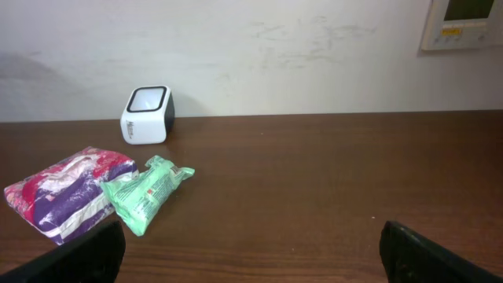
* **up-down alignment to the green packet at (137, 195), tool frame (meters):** down 0.13
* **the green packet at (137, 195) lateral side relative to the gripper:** left
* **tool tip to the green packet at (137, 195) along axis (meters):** 0.19
